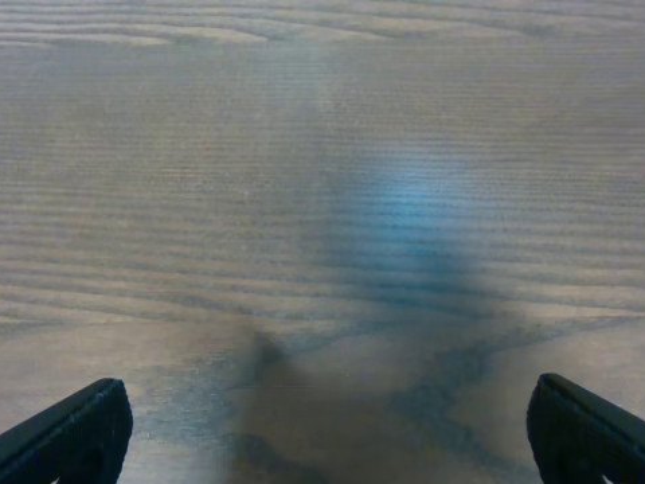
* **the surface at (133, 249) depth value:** 0.20 metres.
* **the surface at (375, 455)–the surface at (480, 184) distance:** 0.13 metres.
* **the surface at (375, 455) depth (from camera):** 0.16 metres.
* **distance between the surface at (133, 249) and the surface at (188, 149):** 0.06 metres.
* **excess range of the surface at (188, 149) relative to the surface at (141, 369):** 0.05 metres.
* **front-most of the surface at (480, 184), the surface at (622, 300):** The surface at (622, 300).
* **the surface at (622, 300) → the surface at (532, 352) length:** 0.05 metres.
